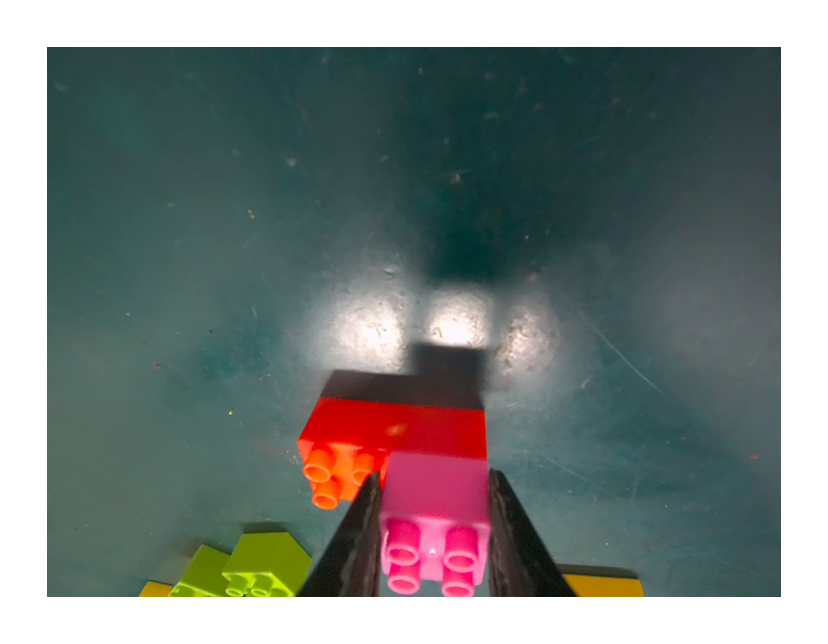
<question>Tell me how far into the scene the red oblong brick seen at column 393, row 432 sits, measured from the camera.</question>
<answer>10.6 centimeters.</answer>
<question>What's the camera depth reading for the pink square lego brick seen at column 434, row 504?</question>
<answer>8.5 centimeters.</answer>
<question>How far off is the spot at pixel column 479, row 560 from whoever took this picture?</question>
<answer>8.6 centimeters.</answer>
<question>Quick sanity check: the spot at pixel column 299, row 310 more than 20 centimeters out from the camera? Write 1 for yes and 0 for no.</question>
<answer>0</answer>
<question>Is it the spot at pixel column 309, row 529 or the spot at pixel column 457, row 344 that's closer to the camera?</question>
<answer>The spot at pixel column 457, row 344.</answer>
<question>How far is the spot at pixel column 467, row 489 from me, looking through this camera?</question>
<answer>8.8 centimeters.</answer>
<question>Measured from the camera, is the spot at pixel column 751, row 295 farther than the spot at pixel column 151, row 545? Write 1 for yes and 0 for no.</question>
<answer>0</answer>
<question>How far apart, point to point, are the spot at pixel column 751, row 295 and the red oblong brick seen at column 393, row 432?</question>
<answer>11.0 centimeters.</answer>
